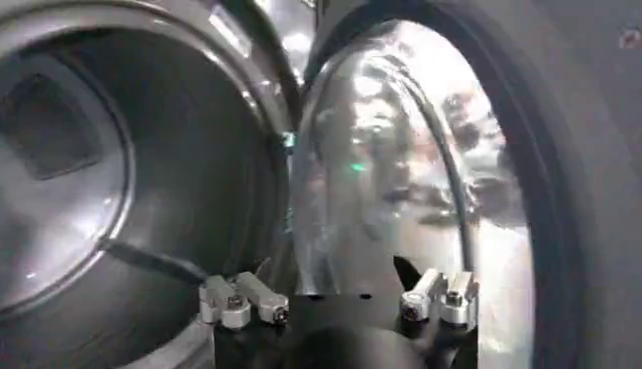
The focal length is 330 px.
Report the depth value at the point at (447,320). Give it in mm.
124 mm.
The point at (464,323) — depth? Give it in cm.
12.3 cm.
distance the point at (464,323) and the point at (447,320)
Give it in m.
0.006 m.
